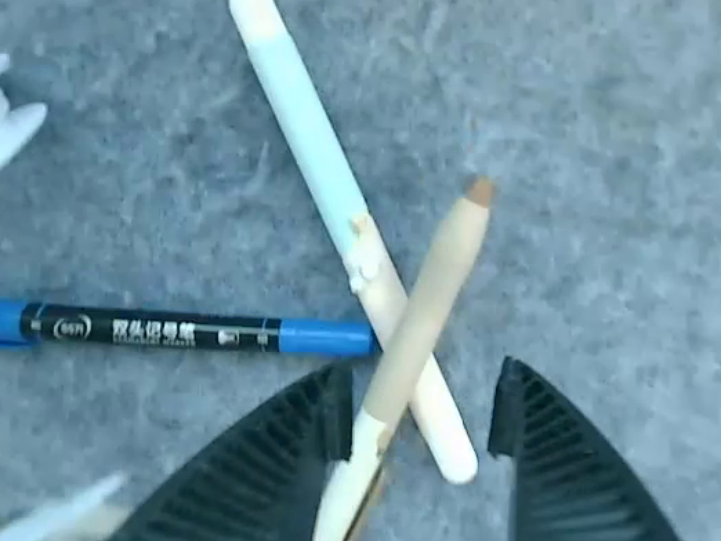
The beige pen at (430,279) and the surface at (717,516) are 0.11 m apart.
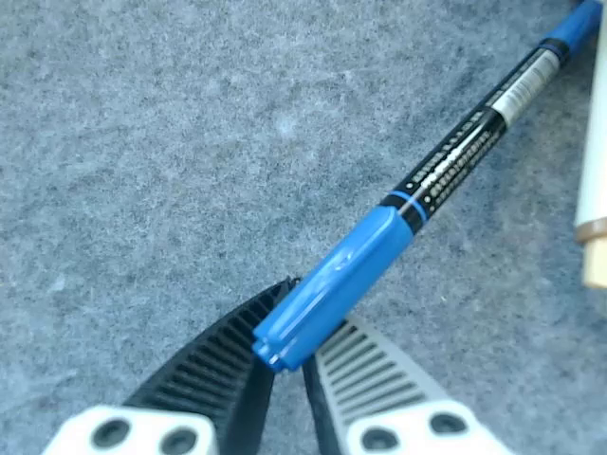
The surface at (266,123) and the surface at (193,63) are 0.04 m apart.
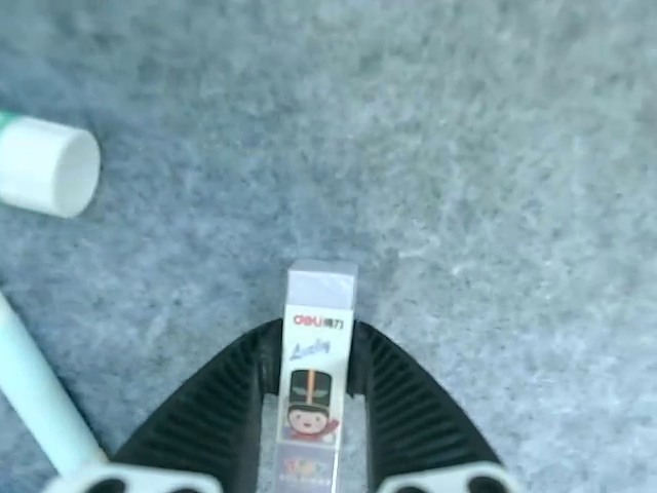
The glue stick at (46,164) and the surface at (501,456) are 0.15 m apart.
